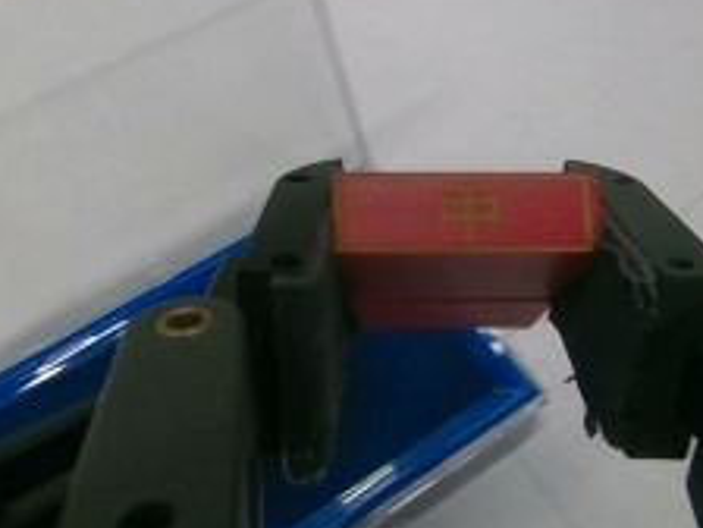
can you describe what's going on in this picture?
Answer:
a dark gripper is holding a red block with a gold-coloured character and border on it. below it there's a shiny blue tray-like object, sitting on a pale surface with faint lines.
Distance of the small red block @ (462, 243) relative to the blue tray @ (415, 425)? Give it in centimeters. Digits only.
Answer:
8.6
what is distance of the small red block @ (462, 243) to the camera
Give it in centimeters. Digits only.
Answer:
9.4
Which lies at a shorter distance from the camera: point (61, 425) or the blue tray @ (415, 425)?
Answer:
point (61, 425)
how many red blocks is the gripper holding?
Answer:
it's holding one red block.
